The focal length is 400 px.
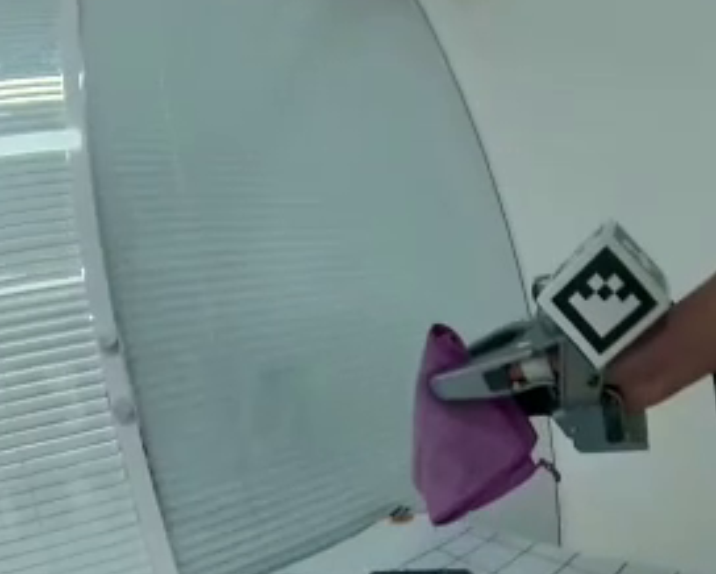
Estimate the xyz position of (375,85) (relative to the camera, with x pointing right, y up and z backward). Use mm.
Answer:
(54, 515, -1017)

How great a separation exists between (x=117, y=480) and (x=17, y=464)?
15.3cm

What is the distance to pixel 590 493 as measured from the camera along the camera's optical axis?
0.861 metres

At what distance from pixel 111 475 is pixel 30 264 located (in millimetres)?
347

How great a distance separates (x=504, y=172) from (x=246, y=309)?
2.990ft

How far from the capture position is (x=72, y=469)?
1.426 ft

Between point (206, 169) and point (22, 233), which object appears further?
point (206, 169)

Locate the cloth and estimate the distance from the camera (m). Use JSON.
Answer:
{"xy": [472, 438], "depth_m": 0.345}

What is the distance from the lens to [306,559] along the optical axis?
22.35 inches

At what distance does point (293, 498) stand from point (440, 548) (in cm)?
26.7

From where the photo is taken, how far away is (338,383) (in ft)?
2.402

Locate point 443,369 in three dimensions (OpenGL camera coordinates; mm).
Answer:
(77, -71, -349)

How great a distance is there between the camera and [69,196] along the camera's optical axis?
21.13 inches

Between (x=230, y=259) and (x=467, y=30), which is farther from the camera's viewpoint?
(x=467, y=30)

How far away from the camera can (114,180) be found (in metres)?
0.594

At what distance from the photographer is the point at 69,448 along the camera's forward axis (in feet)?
1.449

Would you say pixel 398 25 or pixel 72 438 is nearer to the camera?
pixel 72 438

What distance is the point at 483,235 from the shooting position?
1095 millimetres
